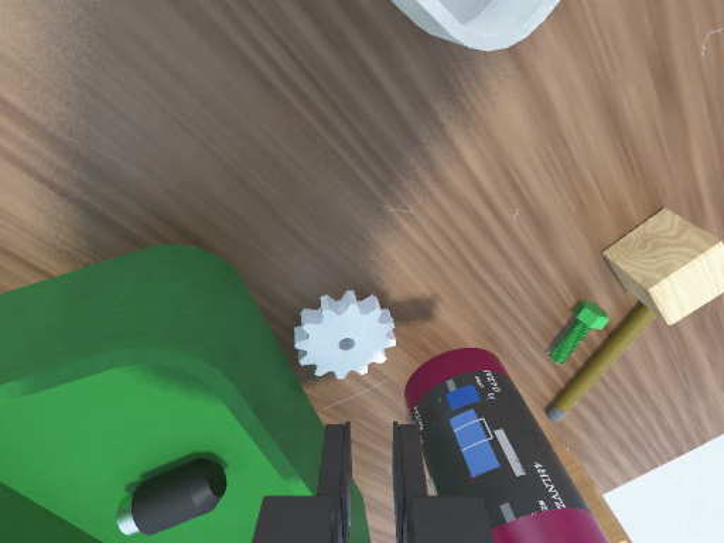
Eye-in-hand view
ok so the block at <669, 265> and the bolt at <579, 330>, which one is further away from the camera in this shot The bolt is farther.
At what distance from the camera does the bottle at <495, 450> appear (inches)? It's about 6.3 in away.
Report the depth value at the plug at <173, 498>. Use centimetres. Maybe 19.2 cm.
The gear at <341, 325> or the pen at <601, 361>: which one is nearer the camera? The gear is closer to the camera.
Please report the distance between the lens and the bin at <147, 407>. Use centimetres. About 18.3 cm.
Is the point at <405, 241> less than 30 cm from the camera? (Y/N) Y
